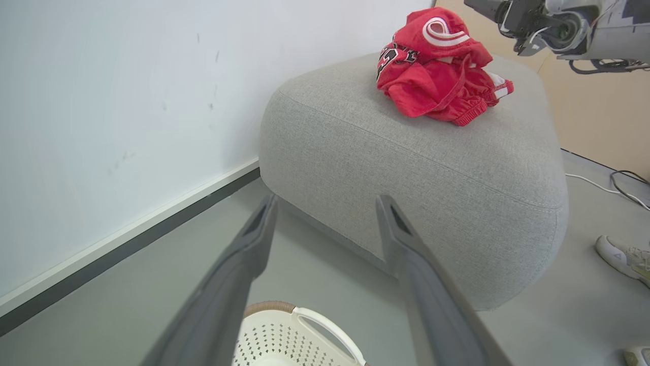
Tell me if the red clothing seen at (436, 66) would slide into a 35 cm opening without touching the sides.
Yep.
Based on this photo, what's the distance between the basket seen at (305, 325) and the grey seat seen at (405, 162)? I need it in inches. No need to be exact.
11
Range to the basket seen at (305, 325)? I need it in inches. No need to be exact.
14
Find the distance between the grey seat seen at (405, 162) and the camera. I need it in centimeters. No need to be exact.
37
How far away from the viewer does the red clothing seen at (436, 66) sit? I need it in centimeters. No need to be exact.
37
